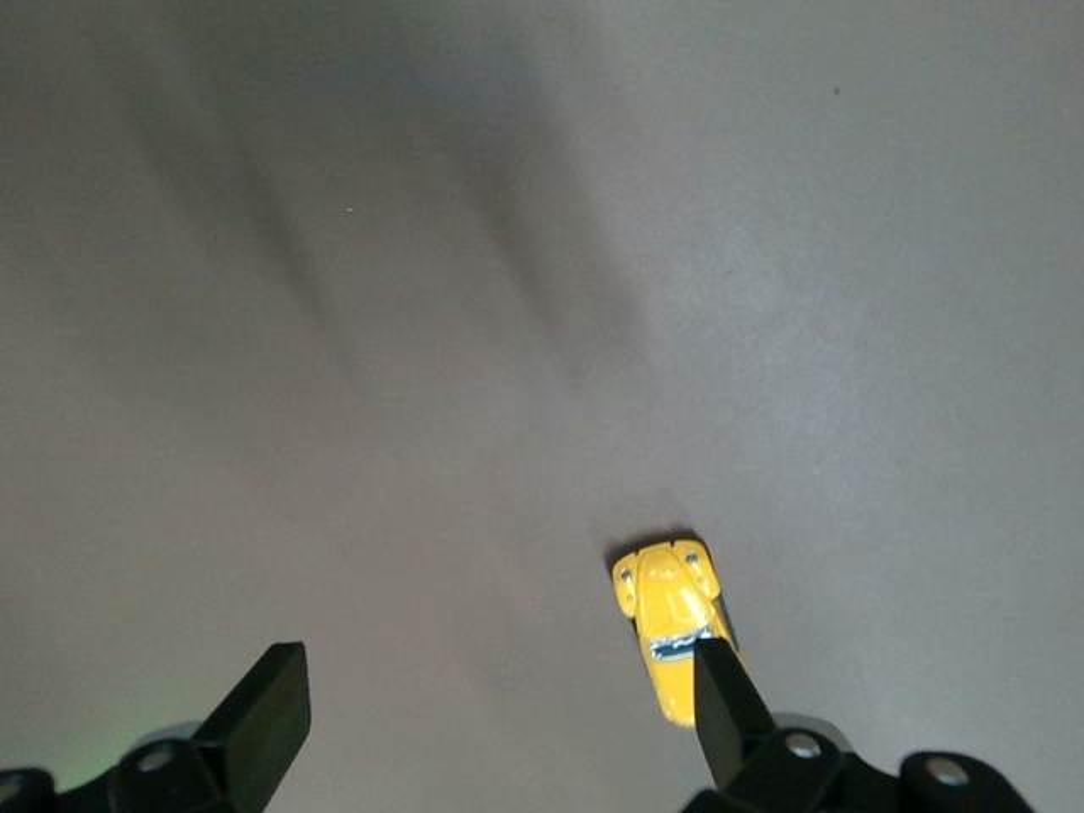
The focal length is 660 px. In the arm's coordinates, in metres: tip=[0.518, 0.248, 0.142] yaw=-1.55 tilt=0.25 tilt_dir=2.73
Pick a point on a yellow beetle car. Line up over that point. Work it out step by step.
Yellow beetle car: at (673, 622)
Where the gripper would land: (551, 438)
Gap right in the image ≈ 0.057 m
Gap up in the image ≈ -0.079 m
Image right, in the arm's axes = (cos(yaw), sin(yaw)) = (cos(-1.55), sin(-1.55)) = (0.021, -1.000)
Image up, in the arm's axes = (-sin(yaw), cos(yaw)) = (1.000, 0.021)
Move = gap right * image right + gap up * image up = 0.057 * (0.021, -1.000) + (-0.079) * (1.000, 0.021) = (-0.078, -0.059) m
Target = tip + move = (0.518, 0.248) + (-0.078, -0.059) = (0.440, 0.189) m
Distance to move = sqrt((-0.078)^2 + (-0.059)^2) = 0.098 m
Already lined up (within 0.02 m)? 0.098 >= 0.02, so no
